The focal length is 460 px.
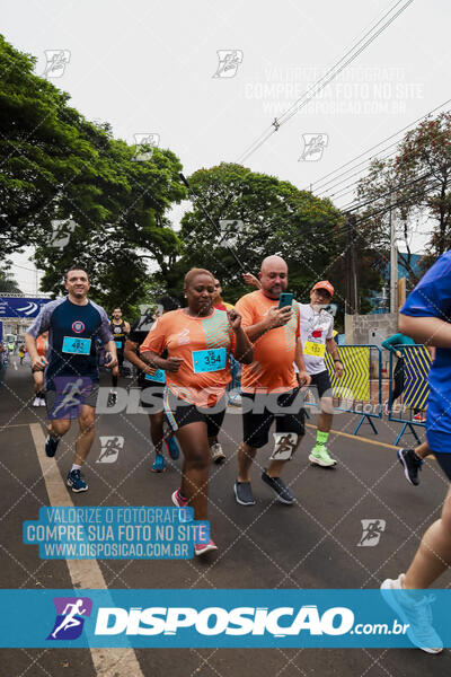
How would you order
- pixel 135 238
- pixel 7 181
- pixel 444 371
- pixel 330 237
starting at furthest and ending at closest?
pixel 330 237
pixel 135 238
pixel 7 181
pixel 444 371

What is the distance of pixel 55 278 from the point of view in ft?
78.8

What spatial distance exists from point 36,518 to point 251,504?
170 cm

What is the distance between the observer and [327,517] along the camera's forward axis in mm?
3588

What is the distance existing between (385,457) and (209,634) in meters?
3.94

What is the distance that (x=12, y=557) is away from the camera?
288 cm

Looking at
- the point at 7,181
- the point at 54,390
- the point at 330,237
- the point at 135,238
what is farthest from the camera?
the point at 330,237

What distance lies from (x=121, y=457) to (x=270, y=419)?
8.77 feet

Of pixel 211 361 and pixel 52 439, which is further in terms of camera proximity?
pixel 52 439

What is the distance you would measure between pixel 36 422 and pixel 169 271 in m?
20.1

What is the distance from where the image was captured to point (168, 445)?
17.5 feet

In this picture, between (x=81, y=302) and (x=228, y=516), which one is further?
(x=81, y=302)

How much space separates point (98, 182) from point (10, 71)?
16.2 ft

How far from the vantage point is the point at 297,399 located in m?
3.86

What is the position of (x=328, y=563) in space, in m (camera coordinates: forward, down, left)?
(2.82, 1.38, -0.63)

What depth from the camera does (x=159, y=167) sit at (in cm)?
2406

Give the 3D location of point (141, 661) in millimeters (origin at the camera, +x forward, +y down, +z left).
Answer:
(1948, 1369, 356)

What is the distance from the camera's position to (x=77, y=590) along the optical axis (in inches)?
97.5

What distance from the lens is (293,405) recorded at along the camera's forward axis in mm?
3844

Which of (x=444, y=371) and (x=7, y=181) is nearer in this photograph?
(x=444, y=371)

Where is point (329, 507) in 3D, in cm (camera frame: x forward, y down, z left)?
(380, 139, -86)

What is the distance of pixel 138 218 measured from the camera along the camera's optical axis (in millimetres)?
22250

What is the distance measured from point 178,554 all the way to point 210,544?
0.83 feet
